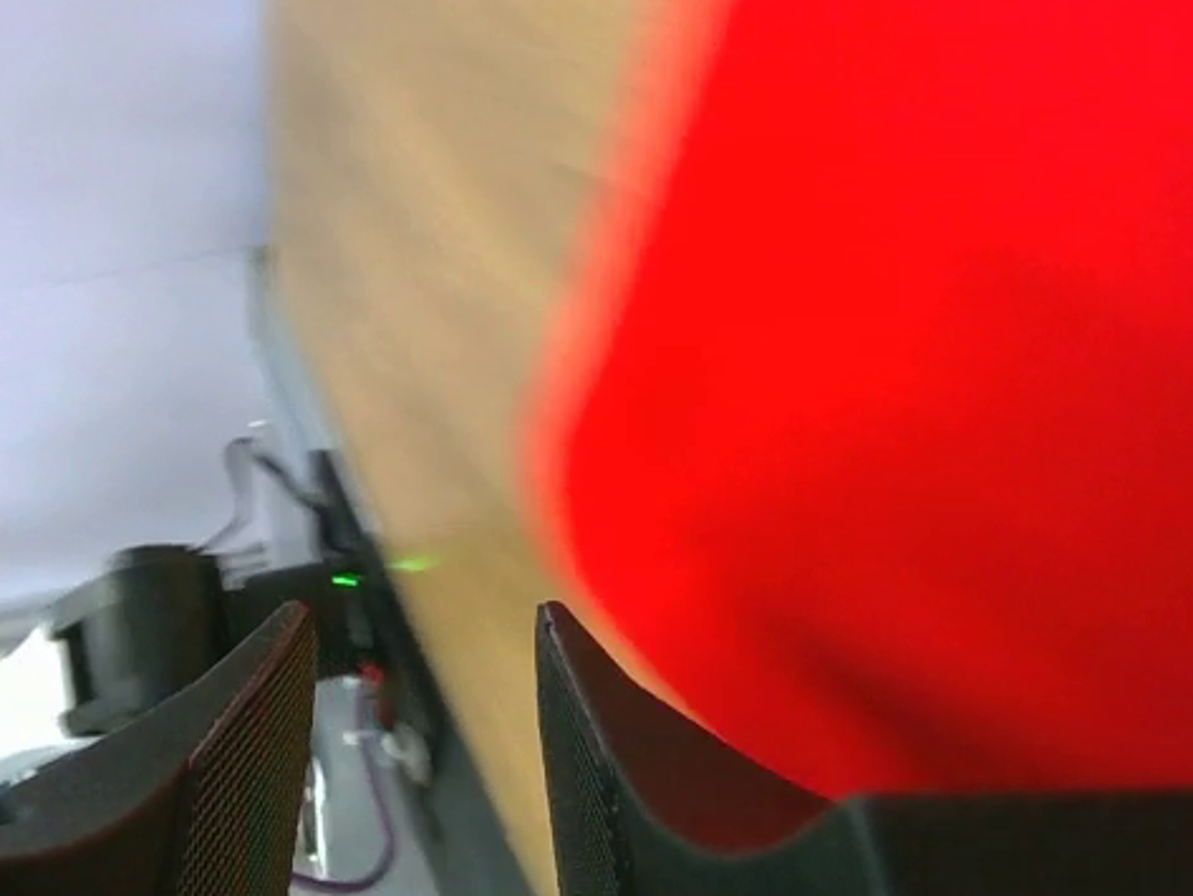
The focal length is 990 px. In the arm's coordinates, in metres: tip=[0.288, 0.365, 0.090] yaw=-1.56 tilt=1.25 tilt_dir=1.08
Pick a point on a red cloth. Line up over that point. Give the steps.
Red cloth: pixel (904, 460)
Spot straight below the gripper: (837, 538)
Error right in the picture ≈ 0.013 m
Error up in the picture ≈ 0.019 m
Picture right, in the arm's axes = (cos(yaw), sin(yaw)) = (cos(-1.56), sin(-1.56)) = (0.011, -1.000)
Picture up, in the arm's axes = (-sin(yaw), cos(yaw)) = (1.000, 0.011)
Move = error right × picture right + error up × picture up = 0.013 × (0.011, -1.000) + 0.019 × (1.000, 0.011) = (0.019, -0.013) m
New position = tip + move = (0.288, 0.365) + (0.019, -0.013) = (0.307, 0.352) m
Distance to move = √(0.019² + (-0.013)²) = 0.023 m
Lined up already (within 0.02 m)? 0.023 ≥ 0.02, so no
